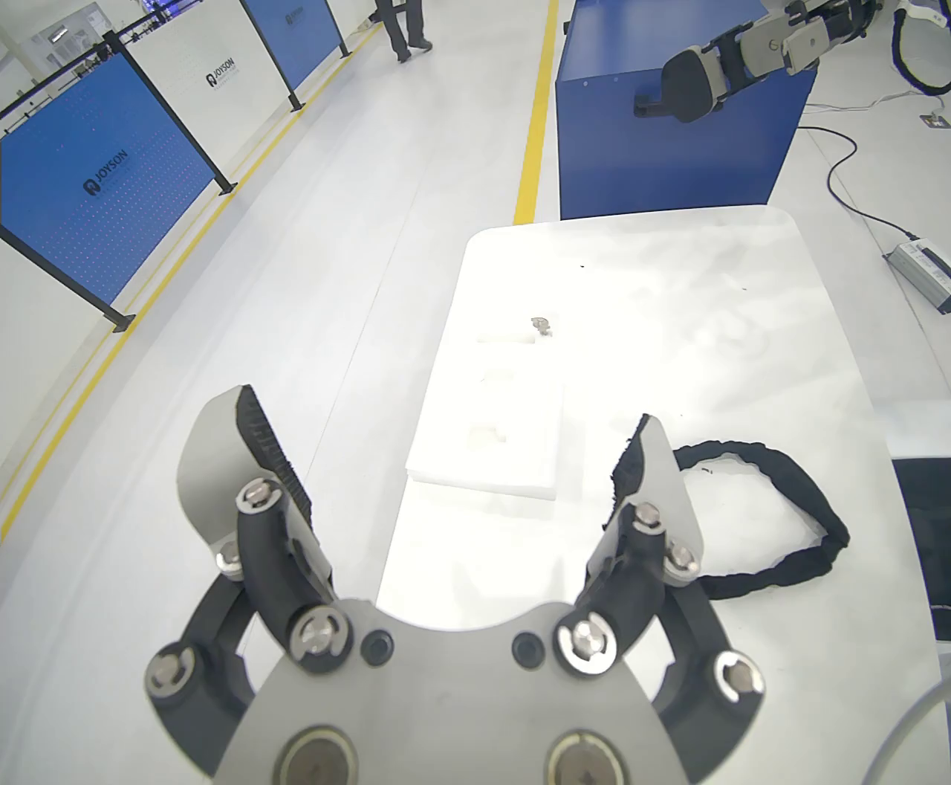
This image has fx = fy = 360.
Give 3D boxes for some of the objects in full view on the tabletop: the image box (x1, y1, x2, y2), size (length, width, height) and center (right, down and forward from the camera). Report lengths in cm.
- black fabric loop: [674, 441, 850, 600], [16.2, 16.0, 2.0], [30.2, 12.8, 39.3] cm

